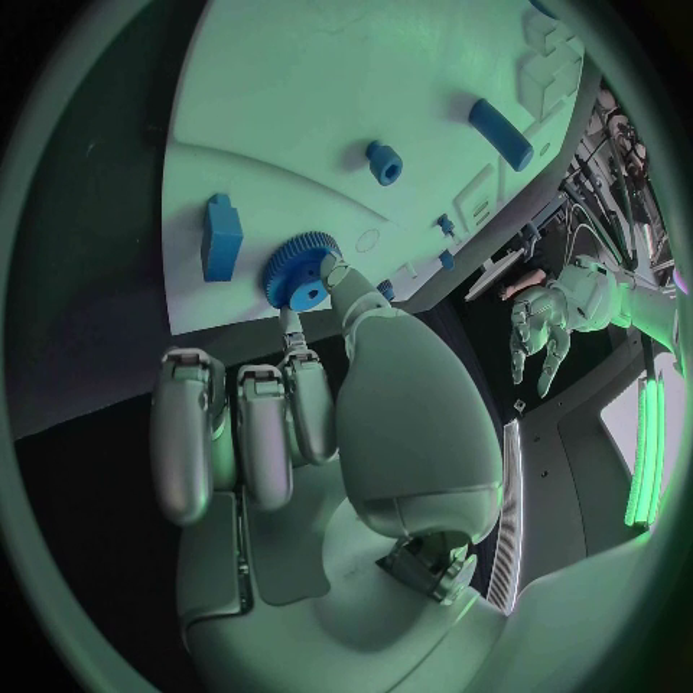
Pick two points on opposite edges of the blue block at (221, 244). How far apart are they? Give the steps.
Physical size: about 3.1 cm
Edges: (218, 281), (226, 195)
Size in the image = sqrt((226 - 218)^2 + (281 - 195)^2) = 86 px
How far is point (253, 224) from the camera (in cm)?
8.7
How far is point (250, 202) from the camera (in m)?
0.076
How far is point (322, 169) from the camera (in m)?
0.069
